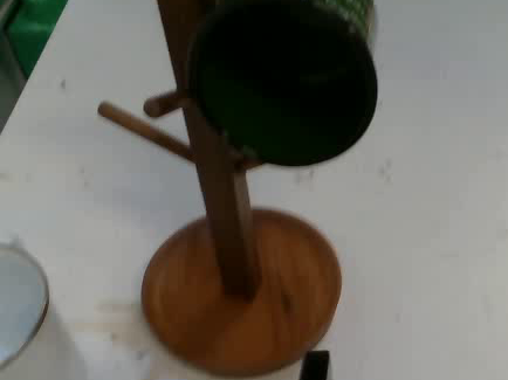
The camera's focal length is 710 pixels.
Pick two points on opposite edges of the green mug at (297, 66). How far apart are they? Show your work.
True span: about 8.4 cm
Opposite edges: (189, 66), (373, 66)
Span in the image = 373 - 189 = 184 px
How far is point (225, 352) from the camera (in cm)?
49.1
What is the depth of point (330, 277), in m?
0.528
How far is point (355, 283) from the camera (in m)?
0.543
